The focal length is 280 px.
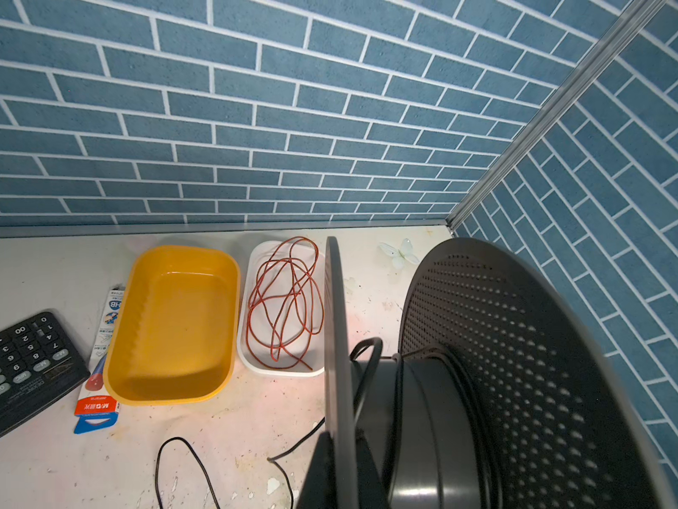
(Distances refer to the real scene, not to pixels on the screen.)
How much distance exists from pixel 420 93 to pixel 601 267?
0.505 m

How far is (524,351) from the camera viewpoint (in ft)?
0.301

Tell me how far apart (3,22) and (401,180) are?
65.8 centimetres

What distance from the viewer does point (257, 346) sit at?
50.9 cm

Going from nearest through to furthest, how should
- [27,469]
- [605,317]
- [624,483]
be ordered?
[624,483] < [27,469] < [605,317]

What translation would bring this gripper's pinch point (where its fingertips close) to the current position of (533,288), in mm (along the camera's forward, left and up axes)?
(0, -63, 48)

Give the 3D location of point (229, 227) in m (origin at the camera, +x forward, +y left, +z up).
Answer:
(0.653, 0.251, 0.052)

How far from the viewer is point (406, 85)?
1.745 ft

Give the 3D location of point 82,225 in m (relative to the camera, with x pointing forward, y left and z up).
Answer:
(0.550, 0.490, 0.050)

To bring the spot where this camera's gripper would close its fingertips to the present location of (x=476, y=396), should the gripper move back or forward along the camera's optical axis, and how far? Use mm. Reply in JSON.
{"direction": "forward", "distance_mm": 26}

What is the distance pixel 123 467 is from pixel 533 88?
3.133ft

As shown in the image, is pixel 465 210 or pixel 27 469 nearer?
pixel 27 469

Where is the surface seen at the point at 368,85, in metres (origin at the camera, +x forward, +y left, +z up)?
(0.509, -0.050, 0.266)

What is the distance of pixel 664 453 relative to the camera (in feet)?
1.671

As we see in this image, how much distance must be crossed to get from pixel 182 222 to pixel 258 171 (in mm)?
207

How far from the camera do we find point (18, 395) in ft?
1.175

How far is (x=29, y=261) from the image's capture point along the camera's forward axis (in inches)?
18.65

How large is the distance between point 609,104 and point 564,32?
167 mm

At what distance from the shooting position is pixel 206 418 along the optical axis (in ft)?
1.400

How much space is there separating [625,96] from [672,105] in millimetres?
73

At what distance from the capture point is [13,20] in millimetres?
332

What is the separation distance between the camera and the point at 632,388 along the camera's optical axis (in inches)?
21.75

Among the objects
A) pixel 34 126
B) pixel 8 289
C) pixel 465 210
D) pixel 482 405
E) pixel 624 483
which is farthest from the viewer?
pixel 465 210

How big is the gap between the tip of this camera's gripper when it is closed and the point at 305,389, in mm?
445

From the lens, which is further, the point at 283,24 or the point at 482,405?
the point at 283,24

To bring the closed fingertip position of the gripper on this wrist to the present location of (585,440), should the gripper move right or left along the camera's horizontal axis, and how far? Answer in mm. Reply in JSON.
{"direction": "right", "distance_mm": 63}

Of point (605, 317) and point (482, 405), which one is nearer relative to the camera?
point (482, 405)
